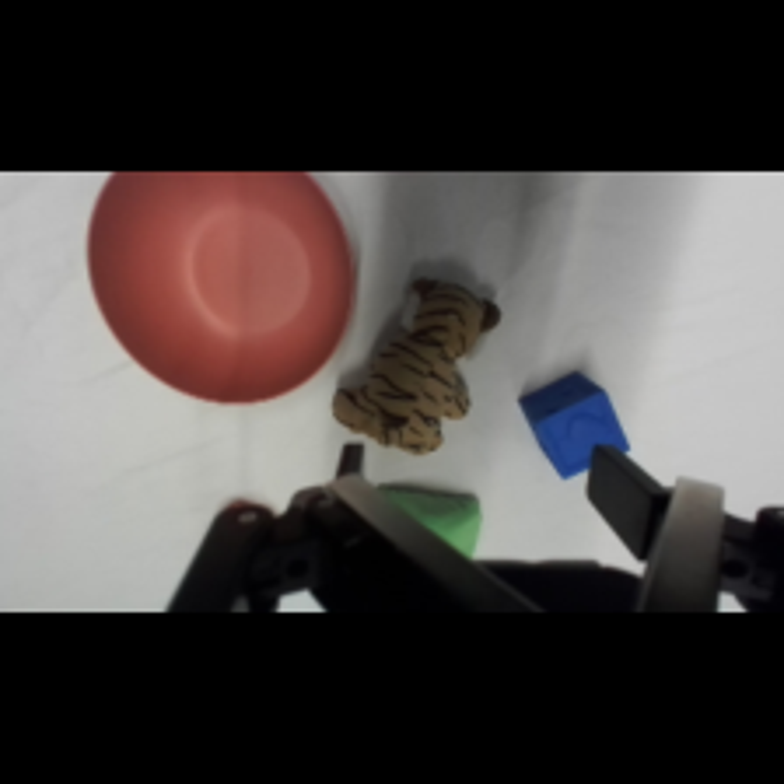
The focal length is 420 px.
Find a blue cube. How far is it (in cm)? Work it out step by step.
Position in the image: (568, 418)
Opposite edges: (540, 442), (612, 406)
Span in the image = sqrt((612 - 540)^2 + (442 - 406)^2) = 80 px
True span ≈ 5.8 cm
Distance from the camera = focal length * true span / span in the image = 420 * 5.8 / 80 = 30.4 cm
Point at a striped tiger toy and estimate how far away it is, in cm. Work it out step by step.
Position in the image: (414, 386)
Opposite edges: (377, 439), (476, 299)
Span in the image = sqrt((476 - 377)^2 + (439 - 299)^2) = 171 px
True span ≈ 11.9 cm
Distance from the camera = focal length * true span / span in the image = 420 * 11.9 / 171 = 29.2 cm
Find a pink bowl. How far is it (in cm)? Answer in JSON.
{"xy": [225, 288], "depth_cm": 33.4}
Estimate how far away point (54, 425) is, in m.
0.370
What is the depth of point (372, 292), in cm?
33.8
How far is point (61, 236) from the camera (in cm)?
32.3
